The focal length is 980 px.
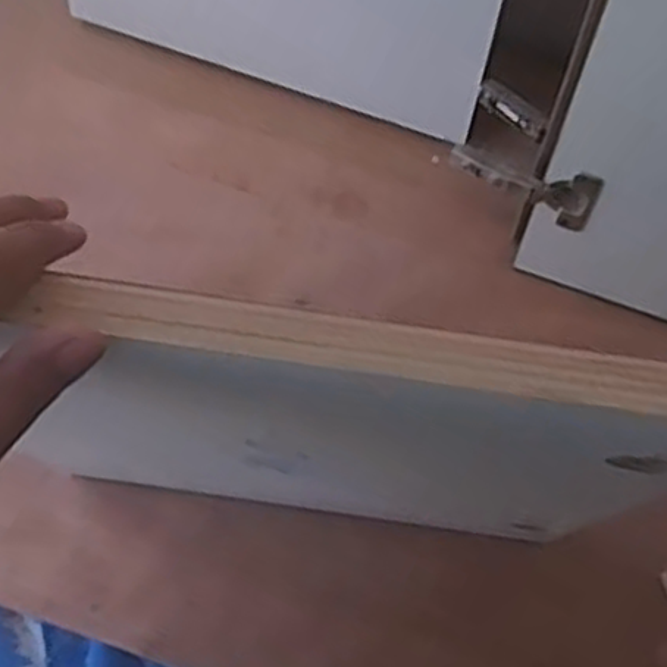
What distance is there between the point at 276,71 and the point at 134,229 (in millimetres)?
259

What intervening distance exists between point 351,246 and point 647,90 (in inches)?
11.63

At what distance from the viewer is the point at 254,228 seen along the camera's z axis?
875mm

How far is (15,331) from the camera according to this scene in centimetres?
34.3

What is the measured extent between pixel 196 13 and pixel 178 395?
0.402 meters

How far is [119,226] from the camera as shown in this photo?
849 millimetres

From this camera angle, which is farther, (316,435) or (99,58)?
(99,58)

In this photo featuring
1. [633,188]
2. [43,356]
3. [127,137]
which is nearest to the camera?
[43,356]

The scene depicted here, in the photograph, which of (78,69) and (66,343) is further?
(78,69)

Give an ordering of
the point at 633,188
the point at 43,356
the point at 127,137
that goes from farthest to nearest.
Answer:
1. the point at 127,137
2. the point at 633,188
3. the point at 43,356

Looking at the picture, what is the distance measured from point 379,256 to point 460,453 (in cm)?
20.8

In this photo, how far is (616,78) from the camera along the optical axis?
68.2cm

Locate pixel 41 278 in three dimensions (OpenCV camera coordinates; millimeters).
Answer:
(-101, -19, 348)

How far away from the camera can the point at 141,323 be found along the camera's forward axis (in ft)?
1.128

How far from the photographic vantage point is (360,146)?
927 mm

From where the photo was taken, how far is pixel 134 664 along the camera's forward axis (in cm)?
137.7

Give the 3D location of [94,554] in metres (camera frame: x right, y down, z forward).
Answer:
(-0.186, 0.173, 0.776)

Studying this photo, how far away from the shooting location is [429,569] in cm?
78.1

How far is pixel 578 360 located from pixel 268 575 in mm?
503

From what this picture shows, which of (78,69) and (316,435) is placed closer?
(316,435)

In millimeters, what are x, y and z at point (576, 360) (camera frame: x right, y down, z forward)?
(84, 9, 337)

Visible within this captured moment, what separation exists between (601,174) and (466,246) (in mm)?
156

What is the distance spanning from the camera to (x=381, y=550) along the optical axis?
0.790 m
